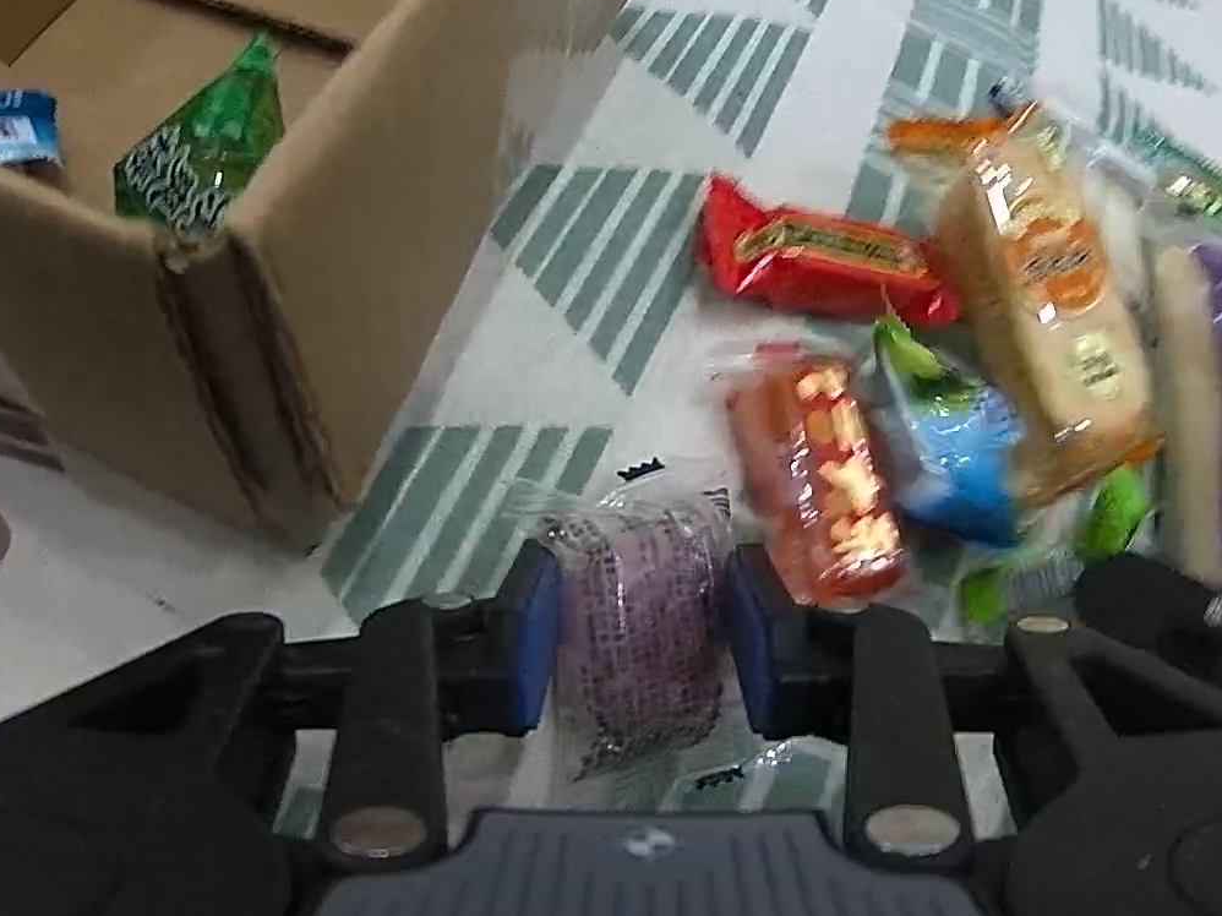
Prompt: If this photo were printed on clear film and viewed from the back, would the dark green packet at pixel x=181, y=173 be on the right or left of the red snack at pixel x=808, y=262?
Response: right

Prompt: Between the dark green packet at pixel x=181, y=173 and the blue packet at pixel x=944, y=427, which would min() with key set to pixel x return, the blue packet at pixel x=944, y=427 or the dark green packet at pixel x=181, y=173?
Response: the dark green packet

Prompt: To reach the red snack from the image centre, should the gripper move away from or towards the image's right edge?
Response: towards

